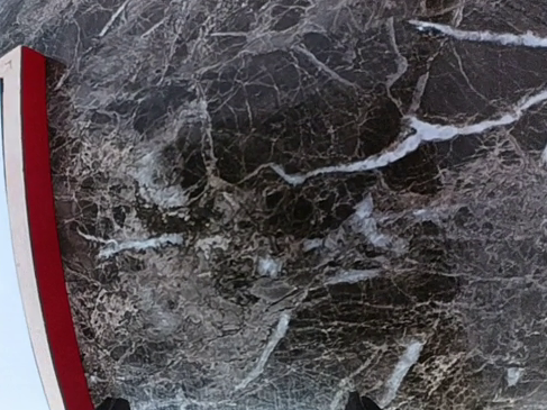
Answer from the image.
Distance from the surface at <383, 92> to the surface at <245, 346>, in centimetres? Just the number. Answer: 11.6
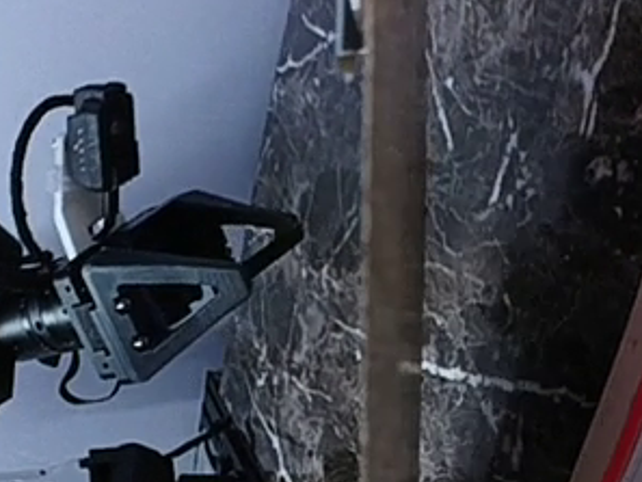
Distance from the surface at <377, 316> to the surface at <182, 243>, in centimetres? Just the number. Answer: 35.8
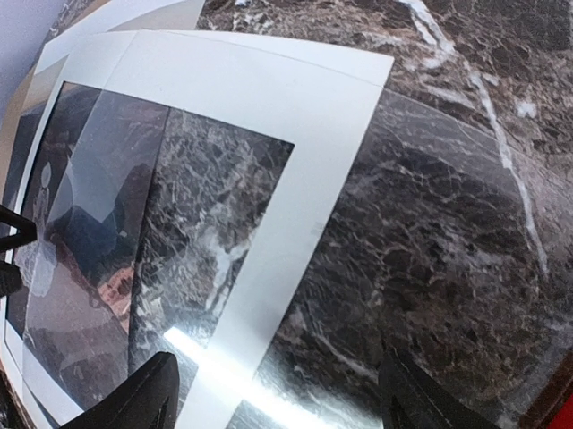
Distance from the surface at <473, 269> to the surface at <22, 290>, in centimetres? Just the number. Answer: 34.0
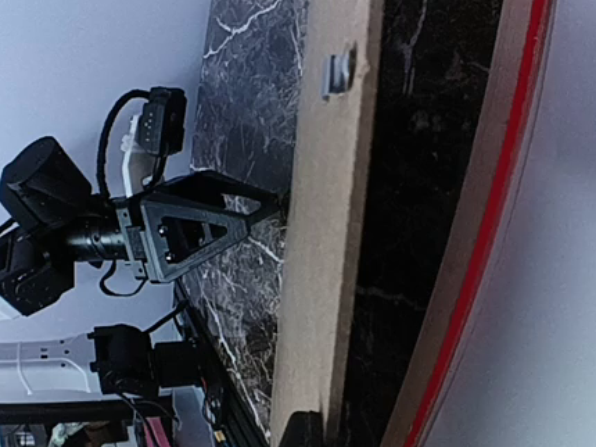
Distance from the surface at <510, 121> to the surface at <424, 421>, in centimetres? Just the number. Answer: 15.3
